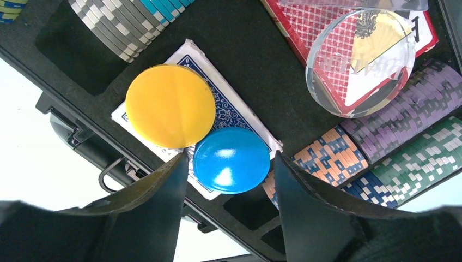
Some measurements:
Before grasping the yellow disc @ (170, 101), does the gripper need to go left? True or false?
true
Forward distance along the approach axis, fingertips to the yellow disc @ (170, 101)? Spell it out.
twelve millimetres
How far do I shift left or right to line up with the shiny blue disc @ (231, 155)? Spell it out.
one millimetre to the right
